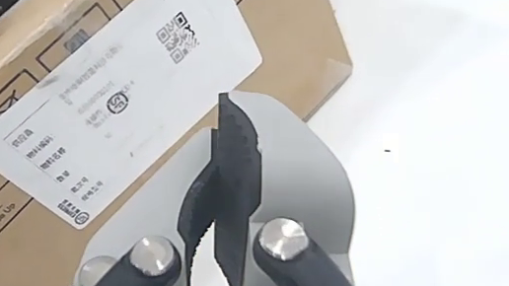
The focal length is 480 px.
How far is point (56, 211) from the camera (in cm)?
21.6
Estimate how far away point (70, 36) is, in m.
0.18
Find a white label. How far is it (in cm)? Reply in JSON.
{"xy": [98, 121], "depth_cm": 20.5}
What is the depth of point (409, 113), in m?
0.27
